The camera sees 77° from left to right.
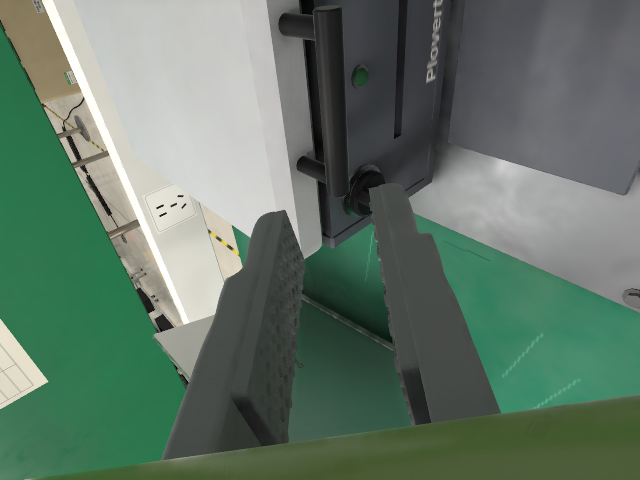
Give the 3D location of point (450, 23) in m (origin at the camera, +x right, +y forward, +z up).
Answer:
(0.087, 0.266, 0.144)

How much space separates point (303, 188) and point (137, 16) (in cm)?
15.3

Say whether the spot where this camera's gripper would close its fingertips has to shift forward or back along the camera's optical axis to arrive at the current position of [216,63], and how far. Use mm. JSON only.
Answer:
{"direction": "forward", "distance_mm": 63}

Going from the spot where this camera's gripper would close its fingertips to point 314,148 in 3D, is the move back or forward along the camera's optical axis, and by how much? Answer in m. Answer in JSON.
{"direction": "forward", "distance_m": 0.090}

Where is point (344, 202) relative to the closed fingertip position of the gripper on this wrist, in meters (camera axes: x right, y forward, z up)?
(0.011, 0.117, 0.013)

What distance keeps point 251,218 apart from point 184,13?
0.122 m

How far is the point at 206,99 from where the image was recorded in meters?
0.236

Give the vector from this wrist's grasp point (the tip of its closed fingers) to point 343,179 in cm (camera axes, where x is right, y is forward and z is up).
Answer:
(0.6, 5.6, 1.8)

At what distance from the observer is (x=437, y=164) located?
0.328 m

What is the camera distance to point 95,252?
58.2 centimetres

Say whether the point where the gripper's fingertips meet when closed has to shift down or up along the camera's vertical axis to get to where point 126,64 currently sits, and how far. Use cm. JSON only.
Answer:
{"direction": "up", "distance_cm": 12.1}

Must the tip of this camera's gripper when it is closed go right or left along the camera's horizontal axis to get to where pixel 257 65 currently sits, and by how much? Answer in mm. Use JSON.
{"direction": "left", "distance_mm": 35}

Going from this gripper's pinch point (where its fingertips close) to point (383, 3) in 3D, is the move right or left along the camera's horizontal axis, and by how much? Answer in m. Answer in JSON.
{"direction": "right", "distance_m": 0.029}

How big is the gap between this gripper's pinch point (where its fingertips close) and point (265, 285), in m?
0.056

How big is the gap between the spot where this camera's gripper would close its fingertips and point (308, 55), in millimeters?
103

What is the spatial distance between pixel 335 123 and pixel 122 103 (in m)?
0.262

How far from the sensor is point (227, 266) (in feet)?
11.528

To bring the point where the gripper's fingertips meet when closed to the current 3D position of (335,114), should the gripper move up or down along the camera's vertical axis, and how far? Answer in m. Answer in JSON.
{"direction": "up", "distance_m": 0.045}

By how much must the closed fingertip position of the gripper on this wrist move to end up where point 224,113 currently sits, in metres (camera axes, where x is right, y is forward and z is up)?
(-0.060, 0.082, 0.060)

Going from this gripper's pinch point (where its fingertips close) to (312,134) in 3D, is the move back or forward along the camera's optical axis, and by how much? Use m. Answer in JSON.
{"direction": "forward", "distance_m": 0.080}
